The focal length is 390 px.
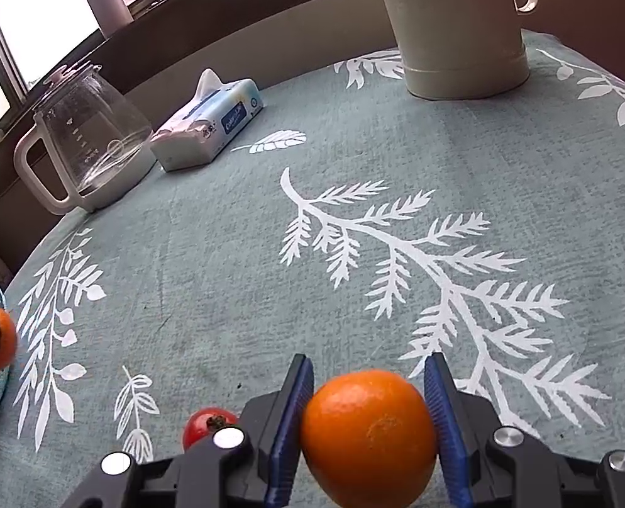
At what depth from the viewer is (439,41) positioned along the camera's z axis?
278 millimetres

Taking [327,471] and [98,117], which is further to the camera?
[98,117]

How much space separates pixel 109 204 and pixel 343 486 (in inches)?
20.65

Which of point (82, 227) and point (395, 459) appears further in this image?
point (82, 227)

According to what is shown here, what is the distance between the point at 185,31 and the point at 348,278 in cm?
58.0

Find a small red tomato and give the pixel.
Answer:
(205, 423)

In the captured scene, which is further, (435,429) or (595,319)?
(595,319)

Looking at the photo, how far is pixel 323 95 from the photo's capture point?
0.42 metres

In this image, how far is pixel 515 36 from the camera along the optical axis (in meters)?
0.27

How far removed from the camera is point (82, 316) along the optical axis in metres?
0.29

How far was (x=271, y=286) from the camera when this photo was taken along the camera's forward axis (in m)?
0.22

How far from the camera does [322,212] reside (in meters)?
0.24

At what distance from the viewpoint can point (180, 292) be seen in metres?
0.25

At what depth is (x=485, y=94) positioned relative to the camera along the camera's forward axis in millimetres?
289

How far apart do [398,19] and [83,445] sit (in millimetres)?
405

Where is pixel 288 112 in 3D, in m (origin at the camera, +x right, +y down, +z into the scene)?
(-0.032, -0.164, 0.432)

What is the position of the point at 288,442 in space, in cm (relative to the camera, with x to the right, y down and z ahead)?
(-0.7, 4.4, 8.3)

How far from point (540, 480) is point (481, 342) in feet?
0.29
